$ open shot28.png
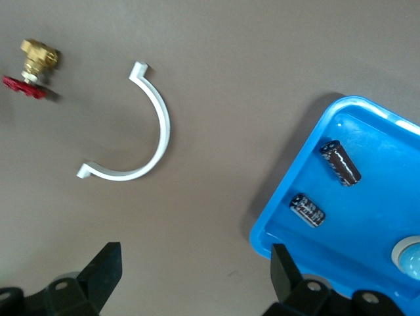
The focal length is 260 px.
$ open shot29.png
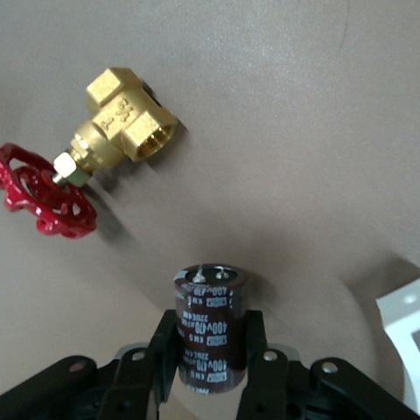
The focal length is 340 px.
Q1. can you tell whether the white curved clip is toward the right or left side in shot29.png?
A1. Right

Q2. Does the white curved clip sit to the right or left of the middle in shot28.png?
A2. Left

